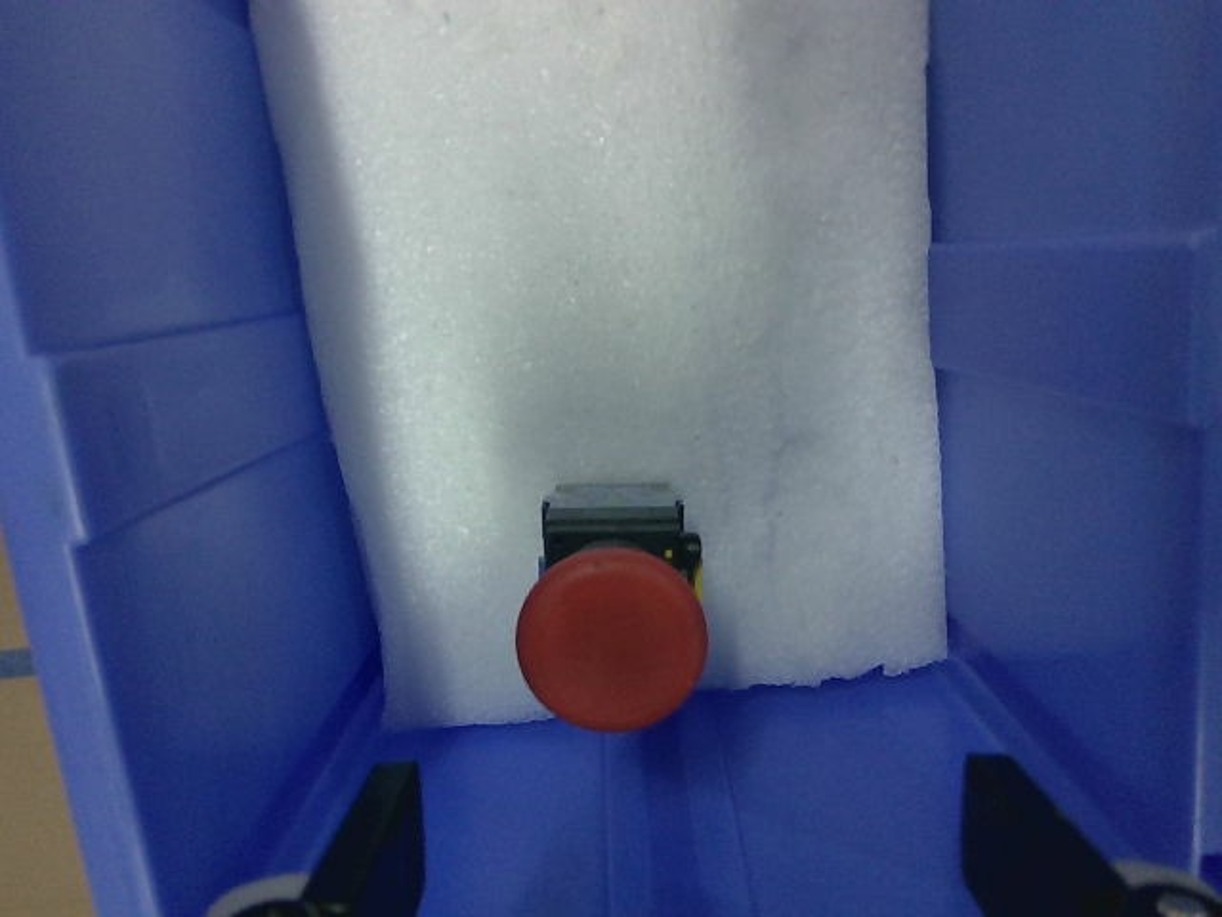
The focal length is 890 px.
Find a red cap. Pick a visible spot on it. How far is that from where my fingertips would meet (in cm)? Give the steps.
Where the fingertips would meet: pixel (684, 779), depth ≈ 16.0 cm
Red cap: pixel (613, 639), depth ≈ 17.4 cm
Forward = object depth − fingertip depth = 17.4 − 16.0 = 1.4 cm
Right of the fingertips ≈ -1.3 cm
Down from the fingertips ≈ -2.3 cm
Distance = √(forward² + right² + down²) = √(1.4² + (-1.3)² + (-2.3)²) = 3.0 cm
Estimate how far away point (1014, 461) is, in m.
0.203
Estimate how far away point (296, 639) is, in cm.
21.9
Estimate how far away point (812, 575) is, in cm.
25.3
